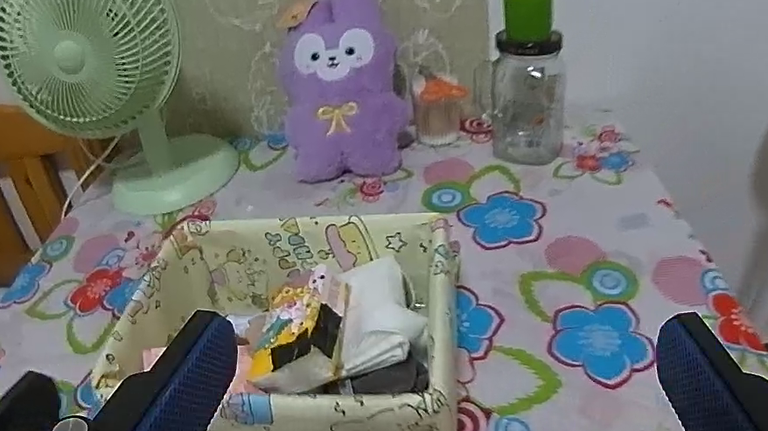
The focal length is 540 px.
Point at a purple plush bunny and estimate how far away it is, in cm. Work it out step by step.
Pixel: (345, 122)
Edges: (285, 90), (392, 79)
Apparent size = sqrt((392 - 285)^2 + (90 - 79)^2) = 108 px
Physical size: about 12.4 cm
Distance = focal length * physical size / apparent size = 540 * 12.4 / 108 = 62.0 cm
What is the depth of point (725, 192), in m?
0.822
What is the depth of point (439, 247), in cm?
33.0
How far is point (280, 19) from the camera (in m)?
0.653
